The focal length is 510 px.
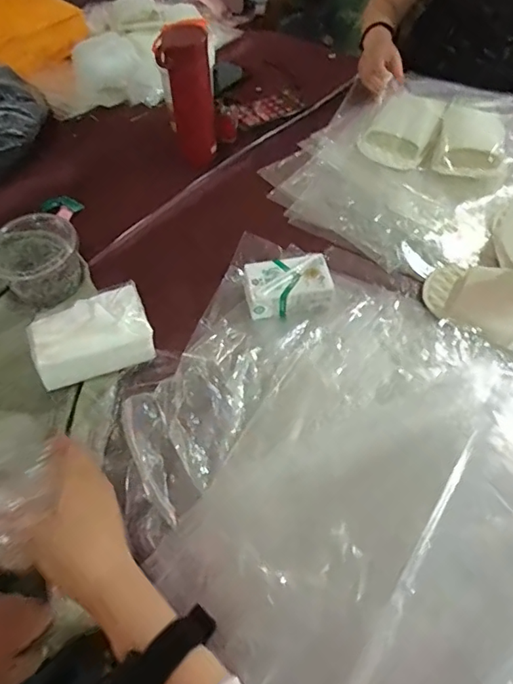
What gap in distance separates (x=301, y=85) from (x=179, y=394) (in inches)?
30.28

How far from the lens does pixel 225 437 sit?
0.547 m

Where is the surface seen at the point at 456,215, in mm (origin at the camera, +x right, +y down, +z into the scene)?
(288, -183, 724)

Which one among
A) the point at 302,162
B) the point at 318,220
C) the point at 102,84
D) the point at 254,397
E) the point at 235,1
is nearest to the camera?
the point at 254,397

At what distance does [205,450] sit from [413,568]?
21.7 centimetres

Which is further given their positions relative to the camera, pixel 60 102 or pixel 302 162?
pixel 60 102

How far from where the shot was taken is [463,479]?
510 millimetres

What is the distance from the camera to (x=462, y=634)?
47.0 cm

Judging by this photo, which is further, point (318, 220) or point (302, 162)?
point (302, 162)

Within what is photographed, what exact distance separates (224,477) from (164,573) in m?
0.097

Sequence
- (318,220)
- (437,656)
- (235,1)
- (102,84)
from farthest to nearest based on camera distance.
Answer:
(235,1) > (102,84) > (318,220) > (437,656)

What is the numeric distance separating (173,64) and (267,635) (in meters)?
0.696

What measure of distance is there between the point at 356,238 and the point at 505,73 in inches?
22.24

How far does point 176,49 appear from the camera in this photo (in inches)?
26.40

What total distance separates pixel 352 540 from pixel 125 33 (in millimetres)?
974

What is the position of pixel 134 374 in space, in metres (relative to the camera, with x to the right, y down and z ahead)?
(-0.146, 0.036, 0.610)

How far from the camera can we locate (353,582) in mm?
479

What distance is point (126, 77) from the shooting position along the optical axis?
950 millimetres

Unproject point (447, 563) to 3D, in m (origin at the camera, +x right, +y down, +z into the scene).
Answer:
(0.171, 0.195, 0.487)

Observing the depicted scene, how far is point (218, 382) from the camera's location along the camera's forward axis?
0.585 m

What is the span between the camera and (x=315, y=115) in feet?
2.895

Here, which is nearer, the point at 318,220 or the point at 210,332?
the point at 210,332

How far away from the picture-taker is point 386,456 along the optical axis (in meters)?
0.516
